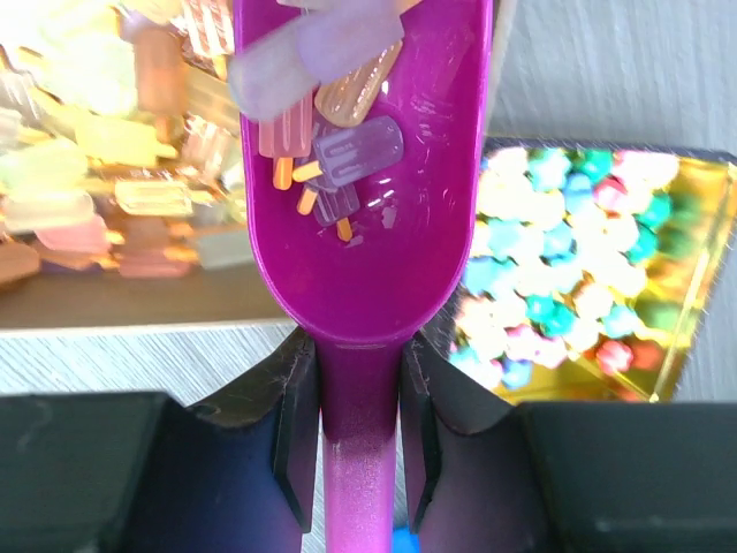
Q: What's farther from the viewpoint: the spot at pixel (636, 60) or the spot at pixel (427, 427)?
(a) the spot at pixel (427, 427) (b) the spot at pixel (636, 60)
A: (b) the spot at pixel (636, 60)
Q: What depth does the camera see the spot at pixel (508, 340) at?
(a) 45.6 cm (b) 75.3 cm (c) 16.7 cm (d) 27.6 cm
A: (d) 27.6 cm
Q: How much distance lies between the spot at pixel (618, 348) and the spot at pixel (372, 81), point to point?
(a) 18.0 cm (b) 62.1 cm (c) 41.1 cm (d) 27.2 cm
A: (d) 27.2 cm
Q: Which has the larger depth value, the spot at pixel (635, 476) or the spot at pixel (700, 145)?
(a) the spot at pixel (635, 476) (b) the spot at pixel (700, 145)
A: (b) the spot at pixel (700, 145)
